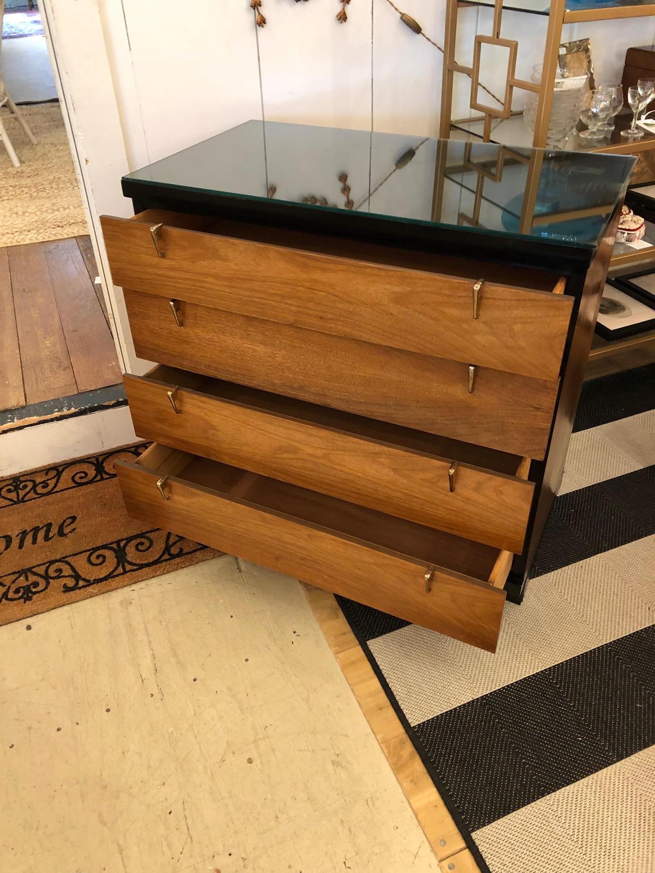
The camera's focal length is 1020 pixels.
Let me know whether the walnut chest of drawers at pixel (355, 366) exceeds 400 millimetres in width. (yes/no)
yes
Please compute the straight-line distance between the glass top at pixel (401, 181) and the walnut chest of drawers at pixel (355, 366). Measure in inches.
about 13.5 inches
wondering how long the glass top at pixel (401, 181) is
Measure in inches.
about 34.1 inches
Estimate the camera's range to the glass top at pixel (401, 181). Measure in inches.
about 69.6 inches
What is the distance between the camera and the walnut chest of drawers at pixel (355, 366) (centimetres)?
about 171.0 centimetres
